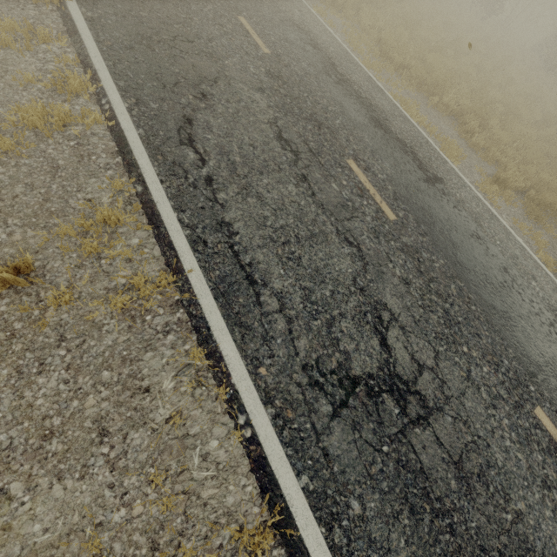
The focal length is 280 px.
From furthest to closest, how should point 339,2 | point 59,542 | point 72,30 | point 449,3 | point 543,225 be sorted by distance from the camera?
1. point 449,3
2. point 339,2
3. point 543,225
4. point 72,30
5. point 59,542

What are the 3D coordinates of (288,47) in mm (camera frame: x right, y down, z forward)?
(252, -5814, 7008)

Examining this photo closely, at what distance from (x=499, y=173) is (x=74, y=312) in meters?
10.1

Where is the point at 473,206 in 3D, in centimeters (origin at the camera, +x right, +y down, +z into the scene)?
(447, -165, 640)

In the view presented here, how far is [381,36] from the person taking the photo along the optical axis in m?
10.4

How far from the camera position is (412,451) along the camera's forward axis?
10.3 feet

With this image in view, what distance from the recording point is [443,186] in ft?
20.8

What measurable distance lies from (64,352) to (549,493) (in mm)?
5761

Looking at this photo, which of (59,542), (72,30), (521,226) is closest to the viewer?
(59,542)

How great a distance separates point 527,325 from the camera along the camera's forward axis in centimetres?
486

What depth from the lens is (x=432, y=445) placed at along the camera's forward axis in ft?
10.6

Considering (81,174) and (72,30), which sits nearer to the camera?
(81,174)

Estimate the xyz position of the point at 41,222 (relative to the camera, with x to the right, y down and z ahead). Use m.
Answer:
(-2.73, -0.65, 3.21)

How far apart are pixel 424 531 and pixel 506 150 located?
1078 cm

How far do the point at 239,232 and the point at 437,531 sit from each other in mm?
3971

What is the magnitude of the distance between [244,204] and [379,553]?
4.19 m

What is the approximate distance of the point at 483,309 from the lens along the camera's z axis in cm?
465

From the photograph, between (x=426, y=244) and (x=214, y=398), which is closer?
(x=214, y=398)

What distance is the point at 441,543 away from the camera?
2.79 m

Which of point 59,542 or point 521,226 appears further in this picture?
point 521,226

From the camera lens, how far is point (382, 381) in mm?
3418

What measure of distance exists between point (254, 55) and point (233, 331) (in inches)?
250

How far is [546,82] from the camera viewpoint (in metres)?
17.5
